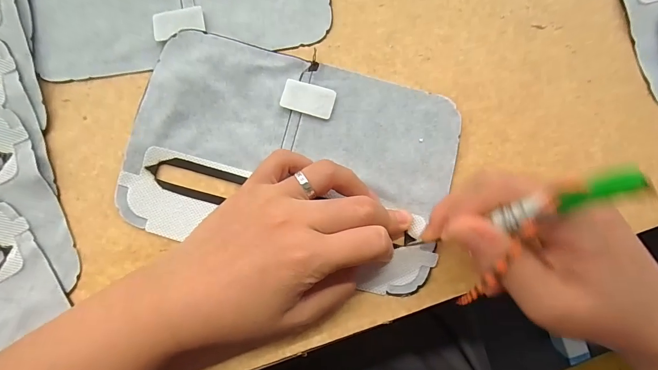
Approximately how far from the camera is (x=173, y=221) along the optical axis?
0.21m

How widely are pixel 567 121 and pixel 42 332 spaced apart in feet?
1.05

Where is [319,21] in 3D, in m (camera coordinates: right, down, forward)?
(-0.006, -0.108, 0.231)

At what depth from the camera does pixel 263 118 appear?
0.734 feet

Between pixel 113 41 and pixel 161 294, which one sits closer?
pixel 161 294

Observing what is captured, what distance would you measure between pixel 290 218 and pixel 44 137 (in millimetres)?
168

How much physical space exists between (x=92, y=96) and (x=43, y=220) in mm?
81

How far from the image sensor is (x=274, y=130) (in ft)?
0.73

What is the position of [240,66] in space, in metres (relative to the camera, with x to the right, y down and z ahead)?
(-0.057, -0.076, 0.224)

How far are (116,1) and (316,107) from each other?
0.15m

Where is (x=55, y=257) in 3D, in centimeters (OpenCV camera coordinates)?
(-16.2, 4.3, 20.8)

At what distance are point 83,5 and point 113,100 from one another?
6.7 centimetres

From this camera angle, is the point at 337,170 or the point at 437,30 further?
the point at 437,30

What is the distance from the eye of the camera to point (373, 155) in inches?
8.75

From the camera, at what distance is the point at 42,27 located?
0.730 ft

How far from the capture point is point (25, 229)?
0.679 ft

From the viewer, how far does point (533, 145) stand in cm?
22.5

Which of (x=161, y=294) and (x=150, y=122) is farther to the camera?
(x=150, y=122)

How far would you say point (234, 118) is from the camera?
22.2 cm

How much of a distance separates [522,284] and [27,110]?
11.37 inches

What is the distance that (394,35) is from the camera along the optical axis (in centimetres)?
23.4
